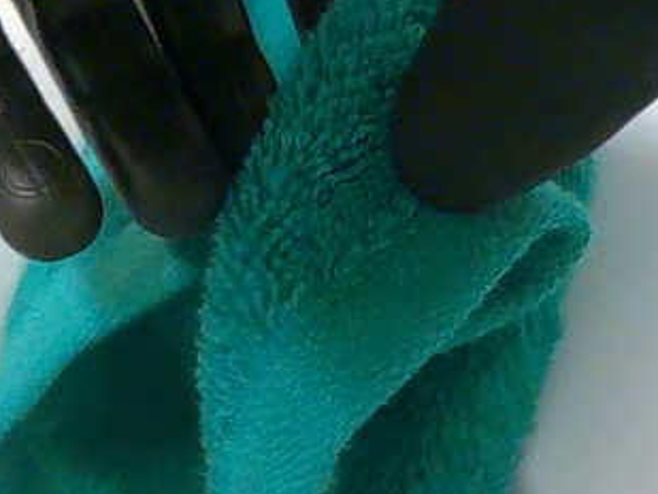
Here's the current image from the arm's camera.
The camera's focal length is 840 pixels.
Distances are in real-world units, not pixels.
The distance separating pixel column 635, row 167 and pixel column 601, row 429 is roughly 50 mm.
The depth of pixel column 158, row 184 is 118 mm.
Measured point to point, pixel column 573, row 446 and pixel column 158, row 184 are 74 mm apart.
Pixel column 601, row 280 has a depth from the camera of 145 mm.
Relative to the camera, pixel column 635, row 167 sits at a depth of 153 mm.
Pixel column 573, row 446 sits 131 mm from the camera.
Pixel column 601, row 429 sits 130 mm from the camera.
